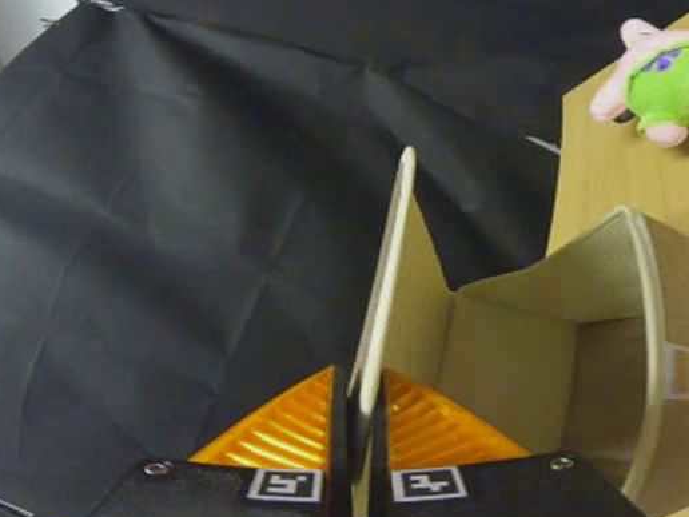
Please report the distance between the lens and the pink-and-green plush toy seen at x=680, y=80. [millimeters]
274 millimeters.
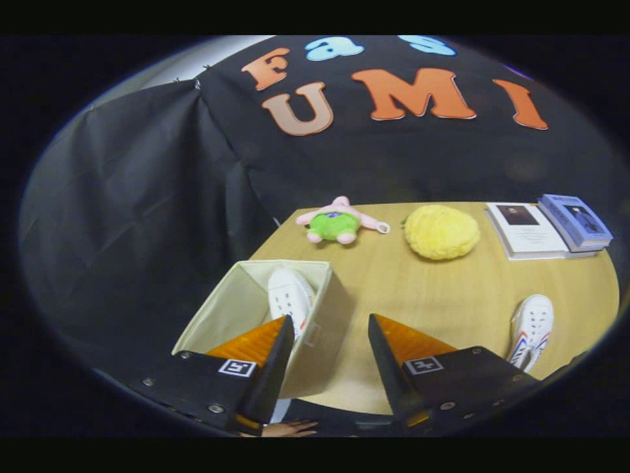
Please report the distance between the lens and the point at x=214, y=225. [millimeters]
799 millimeters.
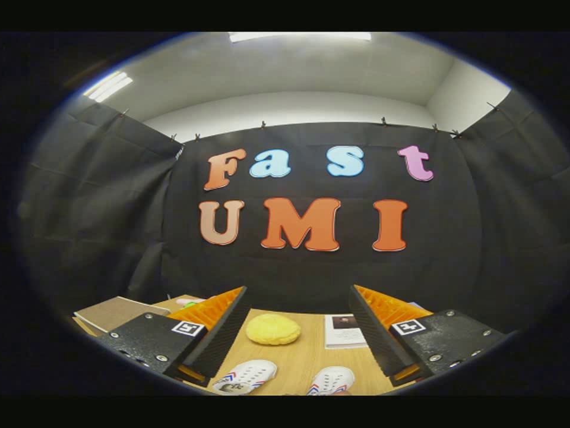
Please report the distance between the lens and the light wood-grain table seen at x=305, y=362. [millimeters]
346 millimeters.
